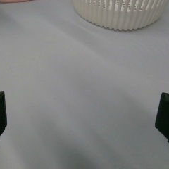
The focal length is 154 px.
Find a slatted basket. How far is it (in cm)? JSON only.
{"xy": [120, 12], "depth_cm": 20.1}
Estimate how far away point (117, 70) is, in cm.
18.3
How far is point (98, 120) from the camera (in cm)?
14.9
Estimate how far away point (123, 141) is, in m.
0.135
